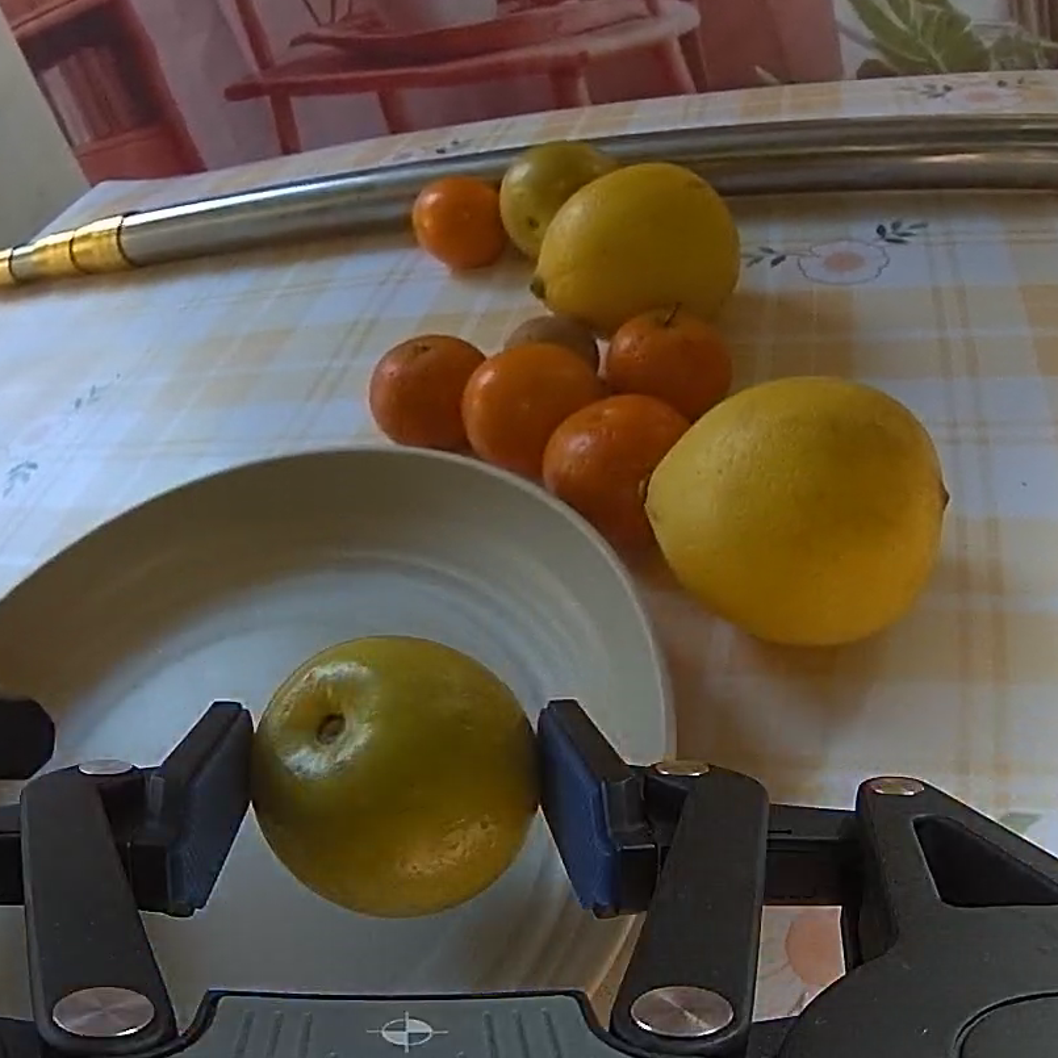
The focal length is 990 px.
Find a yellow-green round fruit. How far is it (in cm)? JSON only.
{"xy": [392, 759], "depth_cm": 12.2}
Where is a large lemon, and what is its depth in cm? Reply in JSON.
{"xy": [794, 509], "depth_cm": 17.1}
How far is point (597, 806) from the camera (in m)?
0.100
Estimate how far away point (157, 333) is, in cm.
43.3
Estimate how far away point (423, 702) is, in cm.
12.7
